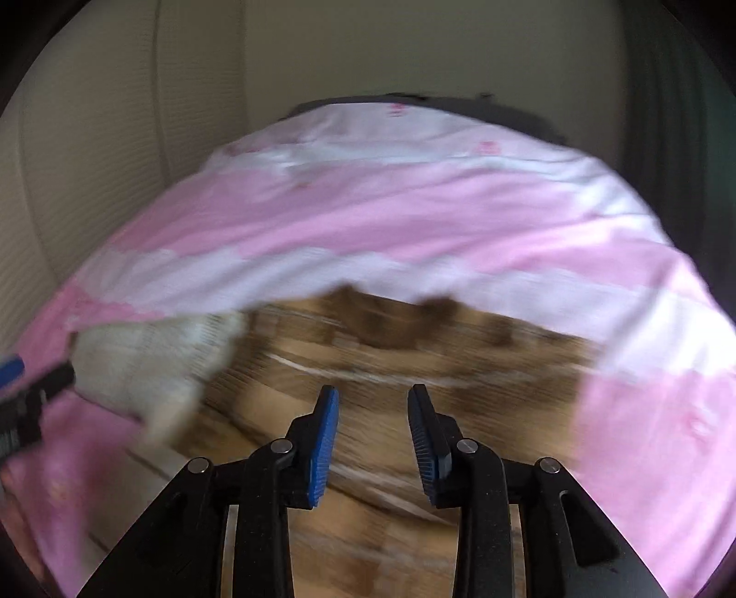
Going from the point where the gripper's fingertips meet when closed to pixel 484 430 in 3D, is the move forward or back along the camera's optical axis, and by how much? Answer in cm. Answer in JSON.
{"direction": "forward", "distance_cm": 4.6}

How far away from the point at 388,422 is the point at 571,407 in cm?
14.0

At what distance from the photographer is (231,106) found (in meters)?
1.49

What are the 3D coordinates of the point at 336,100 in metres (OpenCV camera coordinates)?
(-0.240, -1.416, 1.458)

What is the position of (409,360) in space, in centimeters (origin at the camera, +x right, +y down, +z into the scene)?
(3.2, 3.9, 24.1)

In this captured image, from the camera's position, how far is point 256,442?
184 millimetres

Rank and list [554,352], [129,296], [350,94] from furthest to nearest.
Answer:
[350,94], [129,296], [554,352]

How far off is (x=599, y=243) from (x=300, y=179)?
549 mm

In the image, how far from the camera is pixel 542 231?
1.023 feet

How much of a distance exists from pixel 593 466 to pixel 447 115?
29.89 inches

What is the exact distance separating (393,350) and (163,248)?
1.448 feet

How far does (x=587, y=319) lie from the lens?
9.19 inches

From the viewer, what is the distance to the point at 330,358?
249mm

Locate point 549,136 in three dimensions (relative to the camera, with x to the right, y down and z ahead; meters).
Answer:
(1.125, -1.144, 1.272)

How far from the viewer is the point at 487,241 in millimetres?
305

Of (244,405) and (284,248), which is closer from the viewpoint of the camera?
(244,405)

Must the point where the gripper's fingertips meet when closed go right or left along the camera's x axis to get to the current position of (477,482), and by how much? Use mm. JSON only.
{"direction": "right", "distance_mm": 25}

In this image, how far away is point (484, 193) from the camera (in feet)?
1.29

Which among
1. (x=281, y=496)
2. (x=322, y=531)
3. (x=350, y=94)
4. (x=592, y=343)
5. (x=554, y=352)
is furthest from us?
(x=350, y=94)

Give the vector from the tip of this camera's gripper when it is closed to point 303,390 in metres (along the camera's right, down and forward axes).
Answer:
(-0.056, 0.023, 0.086)

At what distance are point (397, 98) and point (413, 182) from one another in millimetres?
1499

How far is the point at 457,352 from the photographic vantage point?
237 mm

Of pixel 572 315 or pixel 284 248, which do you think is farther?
pixel 284 248

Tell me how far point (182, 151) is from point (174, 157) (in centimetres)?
7.9

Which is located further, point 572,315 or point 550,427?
point 572,315

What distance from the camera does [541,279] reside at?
0.27m

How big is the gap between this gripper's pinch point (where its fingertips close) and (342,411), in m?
0.09
